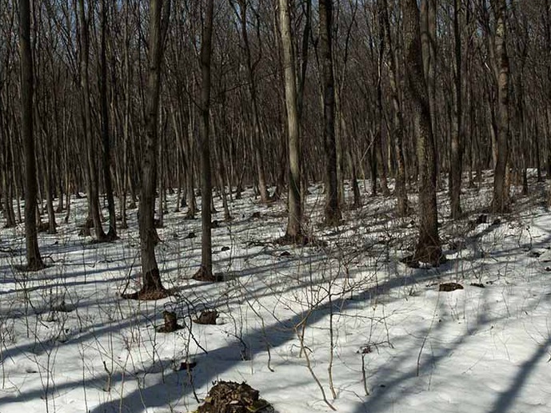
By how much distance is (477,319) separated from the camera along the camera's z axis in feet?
17.4

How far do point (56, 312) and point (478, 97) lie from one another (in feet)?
85.1

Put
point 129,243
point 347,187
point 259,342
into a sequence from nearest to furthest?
point 259,342 → point 129,243 → point 347,187

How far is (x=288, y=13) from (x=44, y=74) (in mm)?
12895

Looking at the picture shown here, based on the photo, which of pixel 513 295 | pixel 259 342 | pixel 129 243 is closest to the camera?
pixel 259 342

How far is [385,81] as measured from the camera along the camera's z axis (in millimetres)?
29805

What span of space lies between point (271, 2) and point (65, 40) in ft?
24.7

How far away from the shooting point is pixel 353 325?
212 inches

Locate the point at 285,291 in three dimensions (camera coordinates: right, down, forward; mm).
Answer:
(114, 978, 6326)

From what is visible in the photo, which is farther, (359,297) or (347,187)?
(347,187)

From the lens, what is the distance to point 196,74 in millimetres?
19708

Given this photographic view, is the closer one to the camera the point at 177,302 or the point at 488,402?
the point at 488,402

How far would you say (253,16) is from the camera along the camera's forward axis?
71.8 feet

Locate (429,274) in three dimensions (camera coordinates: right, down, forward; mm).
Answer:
(1907, 845, 6995)

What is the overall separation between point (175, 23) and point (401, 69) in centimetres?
858

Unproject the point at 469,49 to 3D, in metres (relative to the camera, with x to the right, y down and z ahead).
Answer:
(5.82, -4.73, 17.14)

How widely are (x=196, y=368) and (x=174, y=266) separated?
4218 millimetres

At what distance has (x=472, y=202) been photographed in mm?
14009

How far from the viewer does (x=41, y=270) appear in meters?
8.17

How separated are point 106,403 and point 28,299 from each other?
2418 millimetres

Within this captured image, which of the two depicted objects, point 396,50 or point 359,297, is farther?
point 396,50

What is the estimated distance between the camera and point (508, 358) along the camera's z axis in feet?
14.4

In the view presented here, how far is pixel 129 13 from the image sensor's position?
55.8 feet
